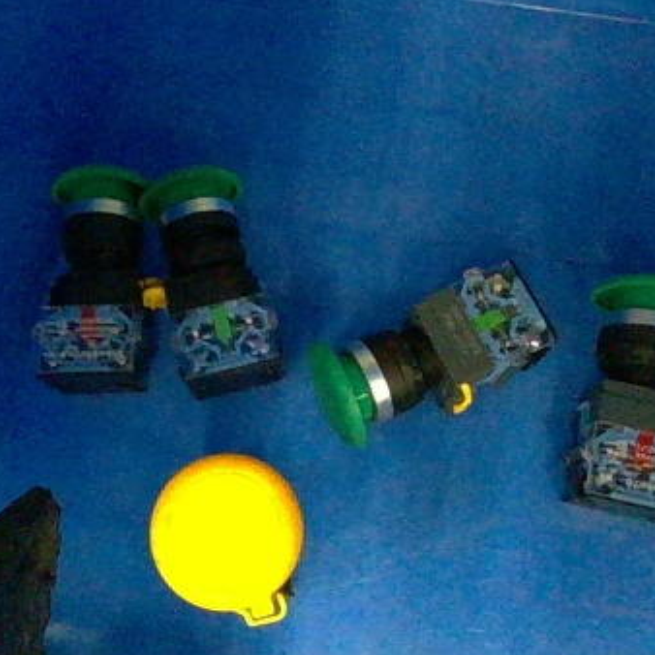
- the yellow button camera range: 19.1 centimeters
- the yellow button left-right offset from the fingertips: left by 2.6 centimeters
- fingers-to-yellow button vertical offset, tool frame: down by 6.7 centimeters
